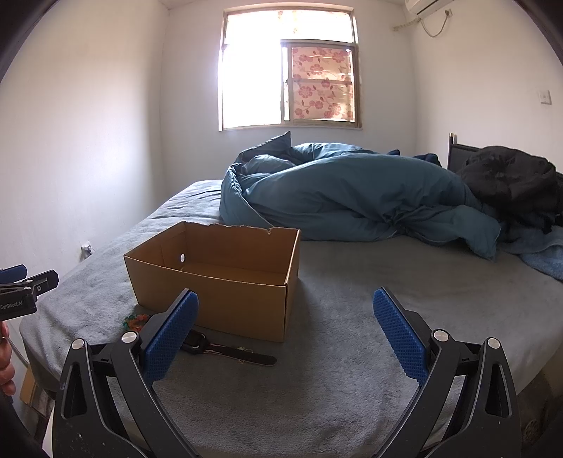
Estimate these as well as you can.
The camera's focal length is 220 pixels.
**depth from camera for the pink floral panel @ column 322, row 83**
177.6 cm.

**Tell me: the rumpled teal duvet @ column 352, row 197 or the box @ column 225, row 292, which is nearer the camera?**
The box.

**Could you work out the distance between the rumpled teal duvet @ column 352, row 197 and the blanket @ column 352, row 352?**
49.2 cm.

**How far apart, point to point, are the box @ column 225, row 292 and the watch @ column 225, row 351?**
9.1 cm.

**Which is closer to the camera if you compare the spot at column 323, row 118 and the beads @ column 135, row 321?**
The beads @ column 135, row 321.

**Say the depth of the watch @ column 225, row 351.**
27.5 cm.

**Where along the depth axis is the blanket @ column 352, row 352, counting from the camera?**
27.5 cm.

